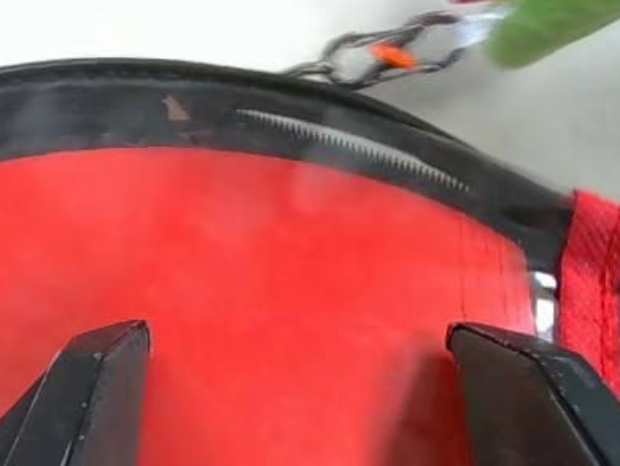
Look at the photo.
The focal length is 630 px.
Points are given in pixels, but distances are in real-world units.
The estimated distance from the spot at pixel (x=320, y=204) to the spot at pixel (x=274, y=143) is 18 mm.
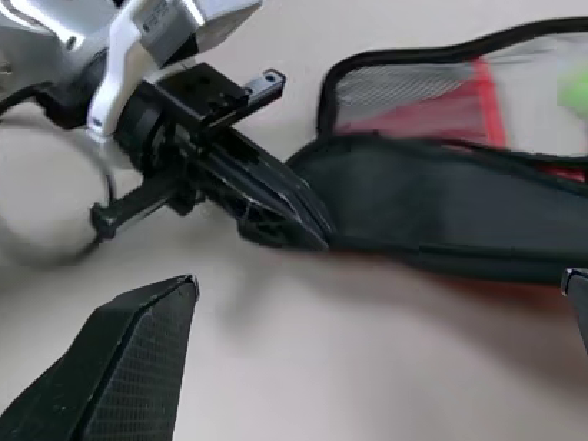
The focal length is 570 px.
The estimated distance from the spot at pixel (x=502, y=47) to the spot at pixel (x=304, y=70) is 157 mm.
